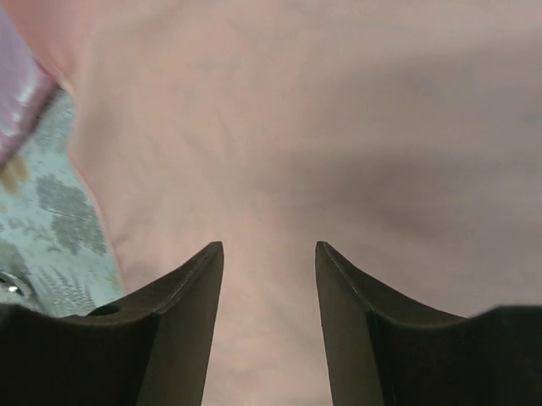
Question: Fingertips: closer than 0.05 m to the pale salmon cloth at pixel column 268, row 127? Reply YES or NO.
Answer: NO.

